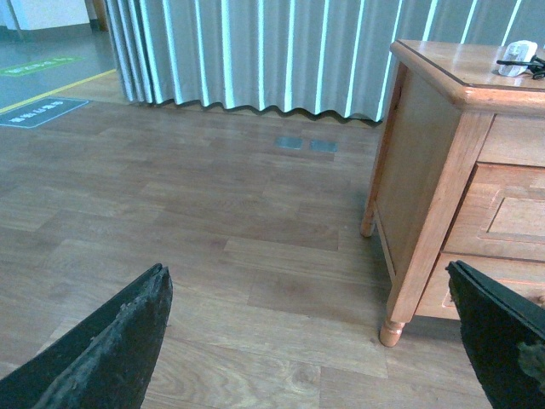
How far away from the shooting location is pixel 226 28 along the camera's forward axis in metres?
1.676

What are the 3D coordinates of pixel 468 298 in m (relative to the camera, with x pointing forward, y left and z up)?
(0.088, -0.052, -0.023)

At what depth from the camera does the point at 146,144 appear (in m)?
1.496

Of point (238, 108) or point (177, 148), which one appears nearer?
point (177, 148)

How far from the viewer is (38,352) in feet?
2.141

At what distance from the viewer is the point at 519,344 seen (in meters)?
0.073

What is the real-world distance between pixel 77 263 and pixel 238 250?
16.26 inches

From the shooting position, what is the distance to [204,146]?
1.496m

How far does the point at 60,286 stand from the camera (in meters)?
0.796

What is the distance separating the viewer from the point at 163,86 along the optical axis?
1.911m

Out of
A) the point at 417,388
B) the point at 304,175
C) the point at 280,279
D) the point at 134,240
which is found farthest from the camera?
the point at 304,175

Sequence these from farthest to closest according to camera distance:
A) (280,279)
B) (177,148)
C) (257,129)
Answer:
(257,129)
(177,148)
(280,279)

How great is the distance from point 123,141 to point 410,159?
1.304 m

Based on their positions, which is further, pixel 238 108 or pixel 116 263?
pixel 238 108

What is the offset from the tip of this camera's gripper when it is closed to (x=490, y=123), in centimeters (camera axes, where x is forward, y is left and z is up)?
(30.1, -25.2, 12.1)

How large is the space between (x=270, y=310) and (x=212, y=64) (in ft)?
4.827

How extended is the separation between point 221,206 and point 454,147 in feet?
2.575

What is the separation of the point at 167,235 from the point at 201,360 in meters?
0.419

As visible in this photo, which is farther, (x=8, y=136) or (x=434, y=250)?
(x=8, y=136)

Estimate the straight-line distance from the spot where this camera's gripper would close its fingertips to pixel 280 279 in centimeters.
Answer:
75.6

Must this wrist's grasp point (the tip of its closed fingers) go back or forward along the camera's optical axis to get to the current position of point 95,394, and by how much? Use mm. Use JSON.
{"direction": "back", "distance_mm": 37}

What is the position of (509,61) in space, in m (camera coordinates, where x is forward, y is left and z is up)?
(0.413, -0.291, 0.181)

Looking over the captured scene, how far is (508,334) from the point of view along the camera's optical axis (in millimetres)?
75

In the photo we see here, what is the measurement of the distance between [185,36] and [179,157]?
2.474ft

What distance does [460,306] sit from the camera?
0.302ft

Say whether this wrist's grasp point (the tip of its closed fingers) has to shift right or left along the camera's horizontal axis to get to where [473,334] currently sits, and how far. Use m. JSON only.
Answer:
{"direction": "right", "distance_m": 0.042}

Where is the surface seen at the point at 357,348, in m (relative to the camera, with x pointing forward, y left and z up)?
(0.681, -0.171, -0.279)
